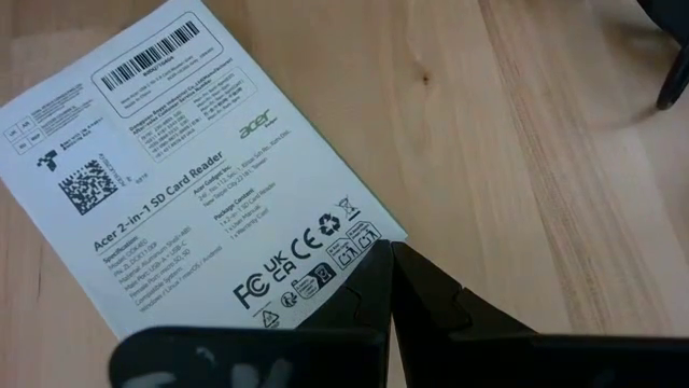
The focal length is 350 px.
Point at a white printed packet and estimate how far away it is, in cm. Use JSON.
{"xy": [205, 171], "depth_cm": 10.6}
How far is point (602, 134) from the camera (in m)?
0.127
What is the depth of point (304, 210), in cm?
10.4
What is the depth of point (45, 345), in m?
0.111
